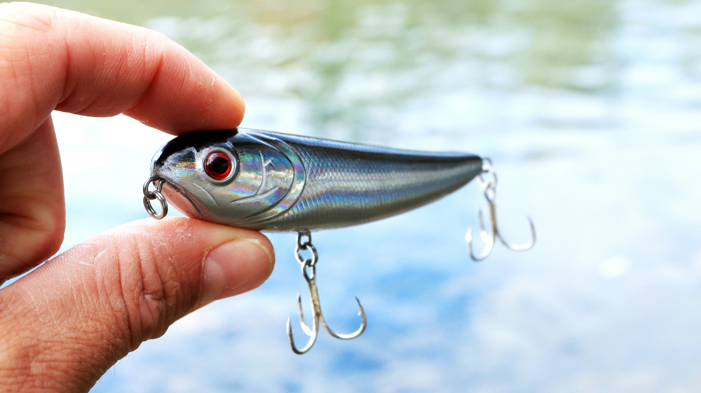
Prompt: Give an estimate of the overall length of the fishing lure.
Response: approximately 89 mm

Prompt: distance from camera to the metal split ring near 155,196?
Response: approximately 203 mm

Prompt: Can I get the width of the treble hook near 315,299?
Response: approximately 15 mm

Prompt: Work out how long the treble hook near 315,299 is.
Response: approximately 30 mm

